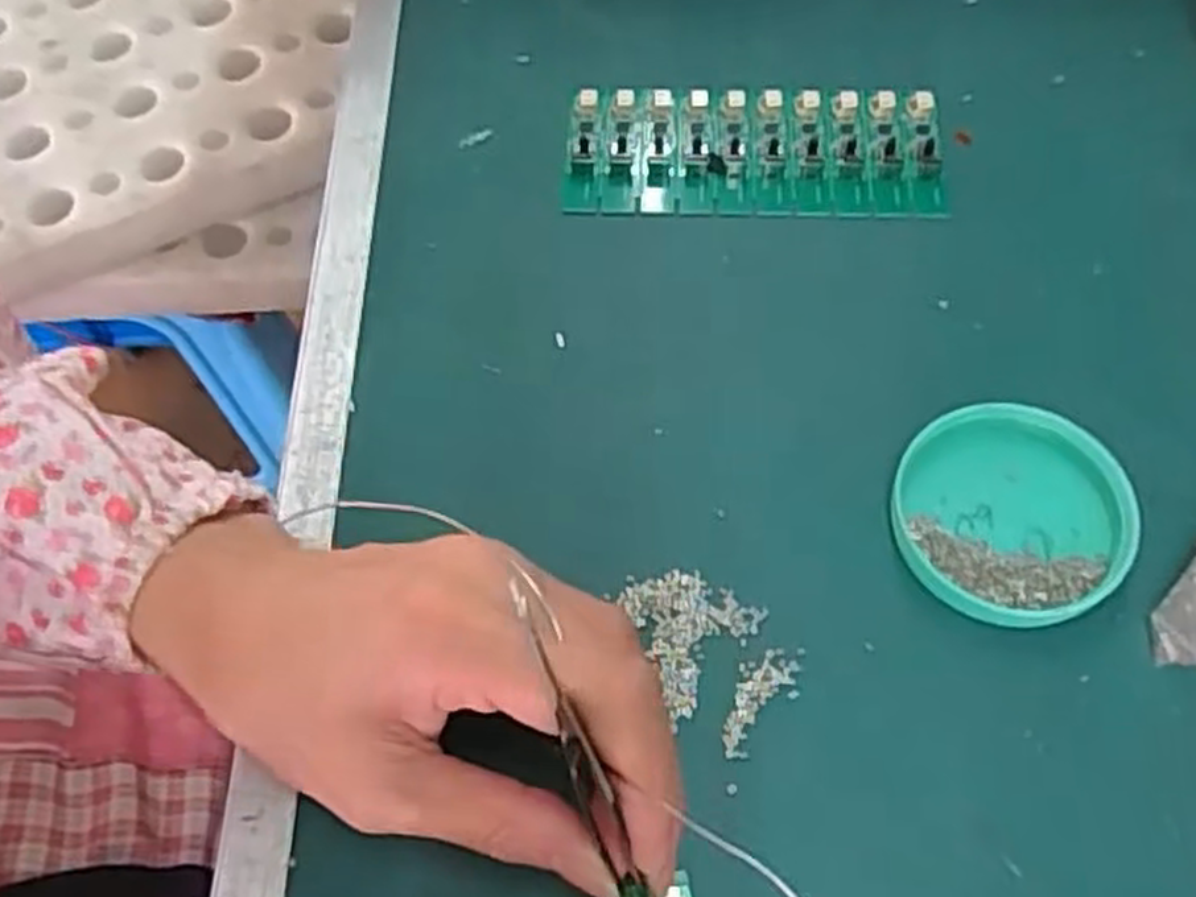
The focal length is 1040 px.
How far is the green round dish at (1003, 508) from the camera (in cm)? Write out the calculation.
Edge pixels: (889, 516), (1141, 516)
Real size ≈ 7.4 cm
Size in pixels = 1141 - 889 = 252 px
Depth = focal length * real size / size in pixels = 1040 * 7.4 / 252 = 30.5 cm
